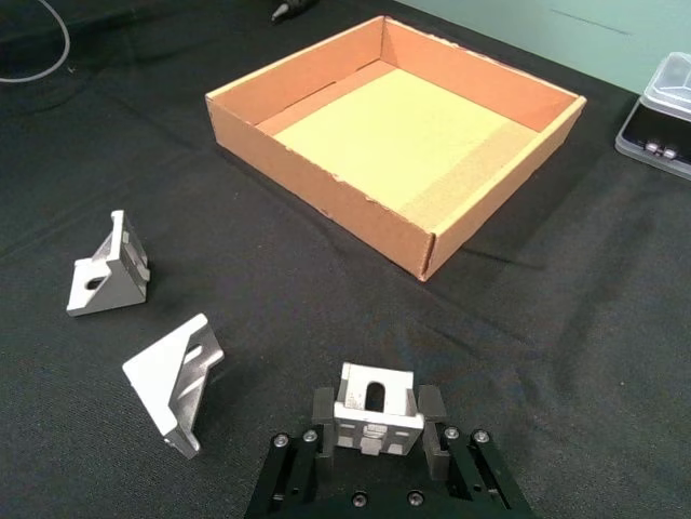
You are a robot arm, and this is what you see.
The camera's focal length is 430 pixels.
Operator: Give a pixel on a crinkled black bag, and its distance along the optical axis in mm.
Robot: This image doesn't seem to have a crinkled black bag in it.
